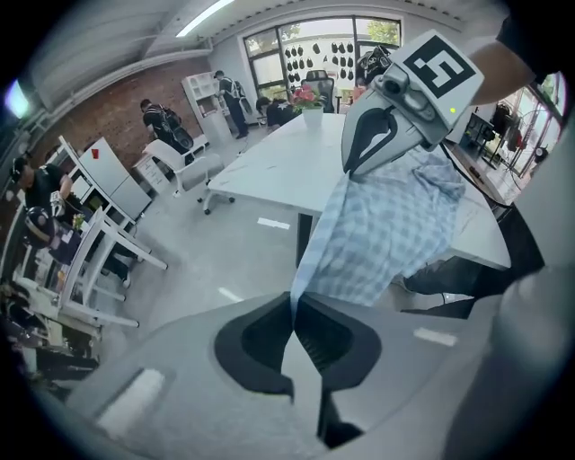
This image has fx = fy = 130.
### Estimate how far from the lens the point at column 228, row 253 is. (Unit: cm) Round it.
Approximately 106 centimetres

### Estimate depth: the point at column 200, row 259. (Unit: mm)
Approximately 1072 millimetres

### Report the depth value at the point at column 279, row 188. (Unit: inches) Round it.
Approximately 10 inches

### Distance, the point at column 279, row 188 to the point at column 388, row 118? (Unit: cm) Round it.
Approximately 20 centimetres

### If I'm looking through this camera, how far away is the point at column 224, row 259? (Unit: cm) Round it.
Approximately 104 centimetres

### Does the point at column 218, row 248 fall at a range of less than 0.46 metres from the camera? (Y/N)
N

